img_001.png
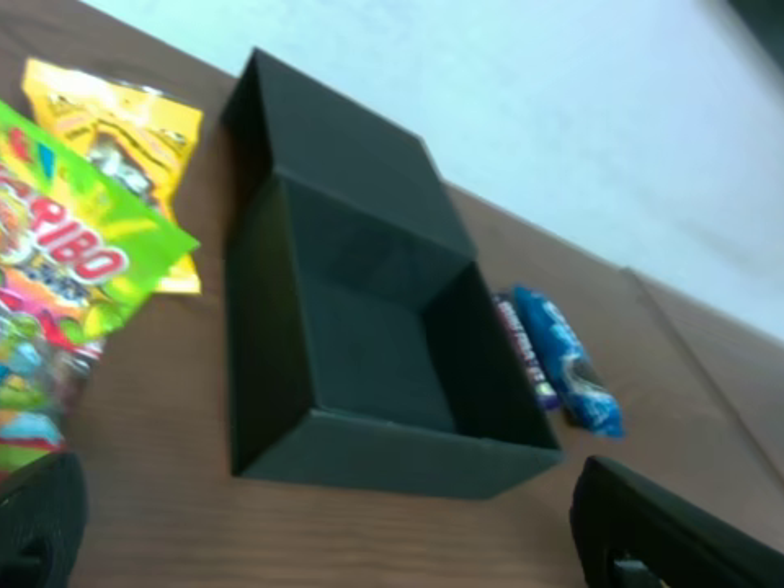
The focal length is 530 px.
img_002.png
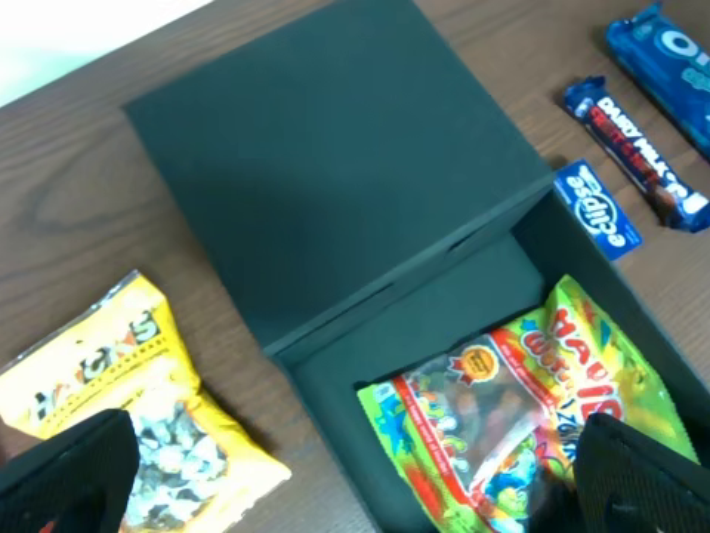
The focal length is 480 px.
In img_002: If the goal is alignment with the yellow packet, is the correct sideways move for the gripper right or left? left
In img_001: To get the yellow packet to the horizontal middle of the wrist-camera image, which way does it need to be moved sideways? right
